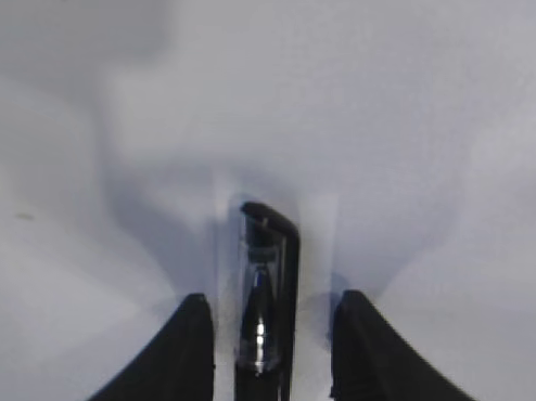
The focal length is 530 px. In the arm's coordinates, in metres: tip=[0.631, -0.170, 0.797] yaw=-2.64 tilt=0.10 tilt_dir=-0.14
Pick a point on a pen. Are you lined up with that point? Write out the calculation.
Pen: at (270, 235)
Going straight down, the gripper lands at: (269, 307)
Gap right in the picture ≈ 0.000 m
Gap up in the picture ≈ 0.019 m
Picture right, in the arm's axes = (cos(yaw), sin(yaw)) = (cos(-2.64), sin(-2.64)) = (-0.877, -0.481)
Picture up, in the arm's axes = (-sin(yaw), cos(yaw)) = (0.481, -0.877)
Move = gap right × picture right + gap up × picture up = 0.000 × (-0.877, -0.481) + 0.019 × (0.481, -0.877) = (0.009, -0.017) m
Goal = tip + move = (0.631, -0.170) + (0.009, -0.017) = (0.640, -0.187) m
Distance to move = √(0.009² + (-0.017)²) = 0.019 m
Lined up (within 0.02 m)? 0.019 < 0.02, so yes
